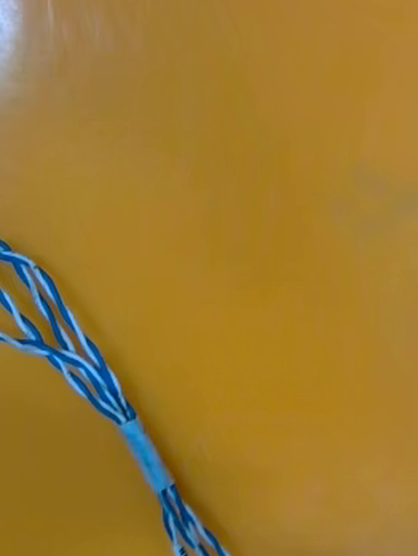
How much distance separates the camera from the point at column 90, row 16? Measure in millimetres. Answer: about 133 mm
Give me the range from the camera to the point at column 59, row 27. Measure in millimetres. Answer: about 133 mm
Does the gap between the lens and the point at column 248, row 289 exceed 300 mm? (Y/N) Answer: N
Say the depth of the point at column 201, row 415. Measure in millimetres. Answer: about 146 mm
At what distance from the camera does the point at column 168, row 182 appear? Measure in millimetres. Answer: about 137 mm
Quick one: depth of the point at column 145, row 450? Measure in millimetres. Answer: about 146 mm
